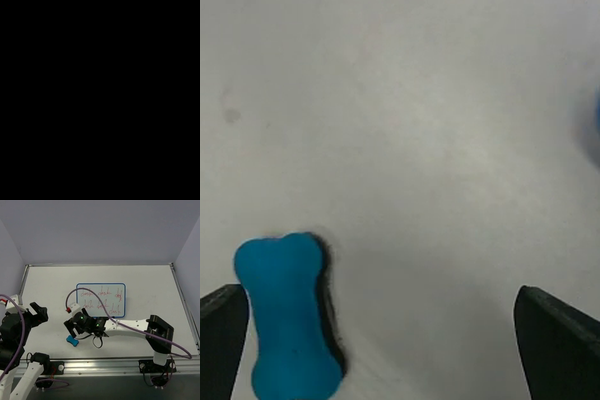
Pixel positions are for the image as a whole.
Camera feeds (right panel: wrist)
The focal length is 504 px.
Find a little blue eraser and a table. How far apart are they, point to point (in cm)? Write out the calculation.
Little blue eraser: pixel (290, 321), depth: about 20.6 cm
Table: pixel (396, 76), depth: about 22.2 cm
Gap across the image: about 11.5 cm
Depth gap = 22.2 - 20.6 = 1.6 cm
Total distance = sqrt(gap across the image^2 + depth gap^2) = sqrt(11.5^2 + 1.6^2) = 11.6 cm
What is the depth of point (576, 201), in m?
0.21
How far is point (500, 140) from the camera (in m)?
0.22
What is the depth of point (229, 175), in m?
0.23
